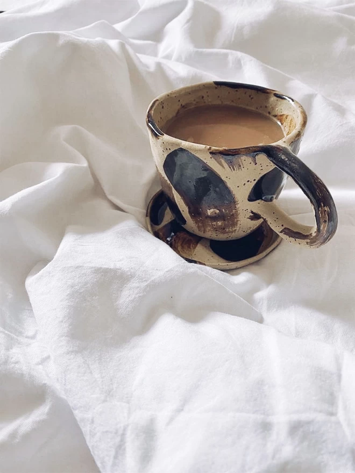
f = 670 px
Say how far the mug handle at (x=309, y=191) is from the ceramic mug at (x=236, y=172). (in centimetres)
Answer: About 4.2 cm apart.
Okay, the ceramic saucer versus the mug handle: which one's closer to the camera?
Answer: Should be the mug handle.
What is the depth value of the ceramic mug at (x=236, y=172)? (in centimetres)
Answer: About 36.7 cm.
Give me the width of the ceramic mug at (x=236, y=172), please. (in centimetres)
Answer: Approximately 9.5 cm.
